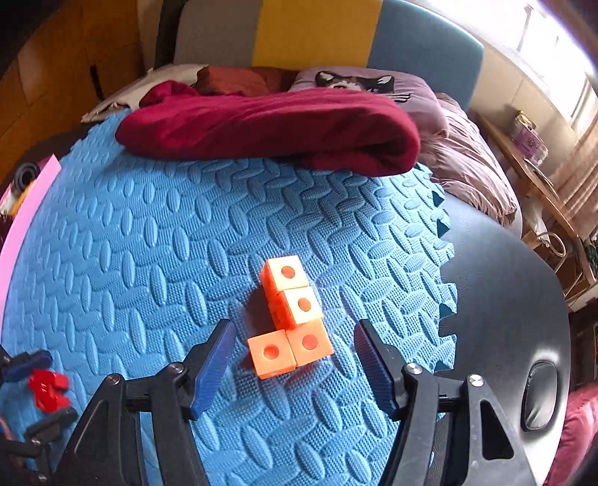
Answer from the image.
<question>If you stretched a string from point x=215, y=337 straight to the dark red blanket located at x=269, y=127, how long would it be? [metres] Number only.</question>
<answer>0.159</answer>
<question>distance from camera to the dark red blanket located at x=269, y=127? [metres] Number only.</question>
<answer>0.164</answer>
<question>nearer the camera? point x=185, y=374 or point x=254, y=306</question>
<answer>point x=185, y=374</answer>
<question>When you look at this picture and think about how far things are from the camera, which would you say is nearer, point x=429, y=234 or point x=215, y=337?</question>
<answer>point x=215, y=337</answer>
